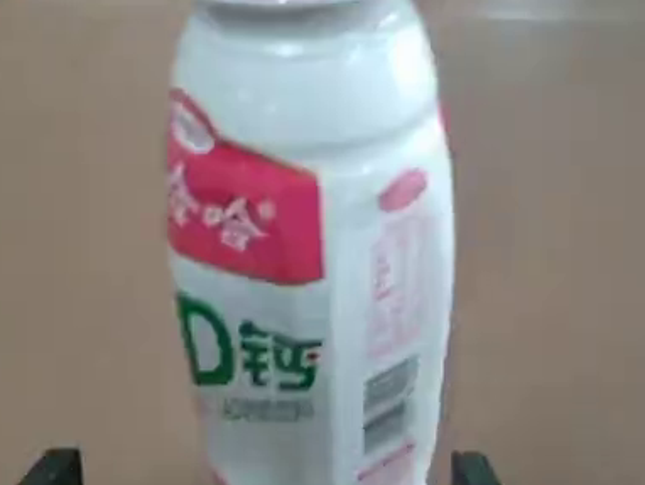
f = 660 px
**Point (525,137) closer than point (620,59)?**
yes

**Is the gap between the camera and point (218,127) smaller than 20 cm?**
yes

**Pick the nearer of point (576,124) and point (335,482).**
point (335,482)

